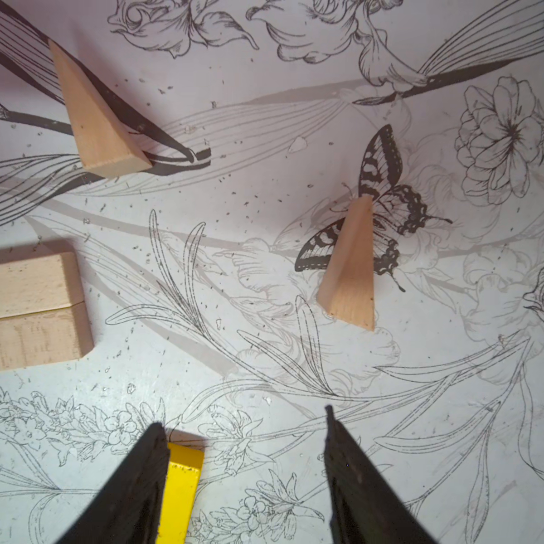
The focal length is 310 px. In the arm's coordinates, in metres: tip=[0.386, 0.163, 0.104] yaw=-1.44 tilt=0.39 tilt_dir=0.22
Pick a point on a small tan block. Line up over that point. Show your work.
Small tan block: at (44, 337)
Spot straight below the gripper: (252, 342)
Offset right in the image ~ -0.121 m
Offset up in the image ~ 0.005 m
Image right, in the arm's axes = (cos(yaw), sin(yaw)) = (cos(-1.44), sin(-1.44)) = (0.130, -0.991)
Image up, in the arm's axes = (-sin(yaw), cos(yaw)) = (0.991, 0.130)
Move = offset right * image right + offset up * image up = -0.121 * (0.130, -0.991) + 0.005 * (0.991, 0.130) = (-0.011, 0.121) m
New position = tip + move = (0.386, 0.163) + (-0.011, 0.121) = (0.375, 0.284) m
Length of the move = sqrt((-0.011)**2 + 0.121**2) = 0.121 m
Lined up before moving (within 0.02 m)? 0.121 >= 0.02, so no
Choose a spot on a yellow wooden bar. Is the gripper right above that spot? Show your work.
Yellow wooden bar: at (186, 459)
Spot straight below the gripper: (252, 342)
Offset right in the image ~ -0.040 m
Offset up in the image ~ -0.068 m
Image right, in the arm's axes = (cos(yaw), sin(yaw)) = (cos(-1.44), sin(-1.44)) = (0.130, -0.991)
Image up, in the arm's axes = (-sin(yaw), cos(yaw)) = (0.991, 0.130)
Move = offset right * image right + offset up * image up = -0.040 * (0.130, -0.991) + (-0.068) * (0.991, 0.130) = (-0.073, 0.031) m
New position = tip + move = (0.386, 0.163) + (-0.073, 0.031) = (0.313, 0.194) m
Length of the move = sqrt((-0.073)**2 + 0.031**2) = 0.079 m
Lined up (within 0.02 m)? 0.079 >= 0.02, so no
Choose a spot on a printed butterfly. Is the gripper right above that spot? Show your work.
Printed butterfly: at (401, 216)
Spot straight below the gripper: (252, 342)
Offset right in the image ~ 0.086 m
Offset up in the image ~ 0.072 m
Image right, in the arm's axes = (cos(yaw), sin(yaw)) = (cos(-1.44), sin(-1.44)) = (0.130, -0.991)
Image up, in the arm's axes = (-sin(yaw), cos(yaw)) = (0.991, 0.130)
Move = offset right * image right + offset up * image up = 0.086 * (0.130, -0.991) + 0.072 * (0.991, 0.130) = (0.083, -0.076) m
New position = tip + move = (0.386, 0.163) + (0.083, -0.076) = (0.469, 0.087) m
Length of the move = sqrt(0.083**2 + (-0.076)**2) = 0.113 m
Lined up (within 0.02 m)? 0.113 >= 0.02, so no
